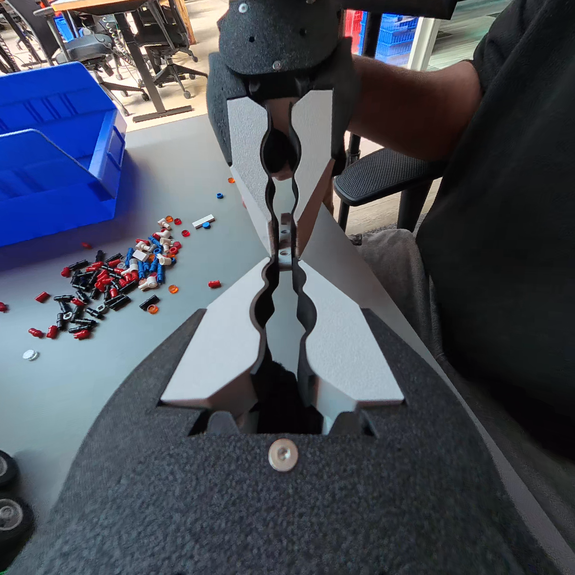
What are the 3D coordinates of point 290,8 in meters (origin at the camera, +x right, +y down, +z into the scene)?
(0.002, -0.164, 0.141)

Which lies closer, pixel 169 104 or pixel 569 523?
pixel 569 523

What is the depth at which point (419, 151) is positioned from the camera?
0.306 m

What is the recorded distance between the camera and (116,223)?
0.936 feet

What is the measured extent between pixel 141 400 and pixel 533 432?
0.348 meters

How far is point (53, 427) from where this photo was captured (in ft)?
0.544

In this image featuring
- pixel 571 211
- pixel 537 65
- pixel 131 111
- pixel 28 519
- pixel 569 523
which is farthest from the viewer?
pixel 131 111

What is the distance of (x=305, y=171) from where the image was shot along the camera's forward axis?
0.472ft

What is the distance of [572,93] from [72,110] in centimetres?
54.7

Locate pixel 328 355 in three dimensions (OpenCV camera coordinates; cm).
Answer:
(1.3, 2.2, 7.7)

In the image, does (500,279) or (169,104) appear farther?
(169,104)

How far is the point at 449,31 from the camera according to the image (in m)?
2.846

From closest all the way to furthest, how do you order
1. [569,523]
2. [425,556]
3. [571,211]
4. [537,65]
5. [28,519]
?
1. [425,556]
2. [28,519]
3. [571,211]
4. [537,65]
5. [569,523]

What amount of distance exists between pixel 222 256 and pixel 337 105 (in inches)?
6.20

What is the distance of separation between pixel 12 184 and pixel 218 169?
20.6cm

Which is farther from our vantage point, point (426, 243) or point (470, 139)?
point (426, 243)

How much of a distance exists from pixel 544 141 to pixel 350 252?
0.167m

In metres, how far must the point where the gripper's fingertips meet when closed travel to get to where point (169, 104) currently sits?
3.216

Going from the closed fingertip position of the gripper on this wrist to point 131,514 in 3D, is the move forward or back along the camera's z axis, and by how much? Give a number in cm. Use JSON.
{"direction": "back", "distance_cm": 11.1}

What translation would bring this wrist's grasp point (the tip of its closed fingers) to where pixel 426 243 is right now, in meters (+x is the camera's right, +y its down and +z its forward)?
(0.193, -0.047, 0.182)

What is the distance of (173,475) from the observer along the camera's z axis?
47mm

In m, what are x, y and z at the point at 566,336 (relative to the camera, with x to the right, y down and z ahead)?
(0.217, 0.038, 0.187)

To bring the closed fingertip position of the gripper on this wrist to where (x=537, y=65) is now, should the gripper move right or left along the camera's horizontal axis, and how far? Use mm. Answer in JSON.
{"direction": "right", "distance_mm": 204}

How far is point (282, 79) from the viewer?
147 millimetres

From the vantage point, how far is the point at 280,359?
7.08 inches

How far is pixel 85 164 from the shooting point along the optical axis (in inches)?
14.49

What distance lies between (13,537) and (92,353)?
0.341ft
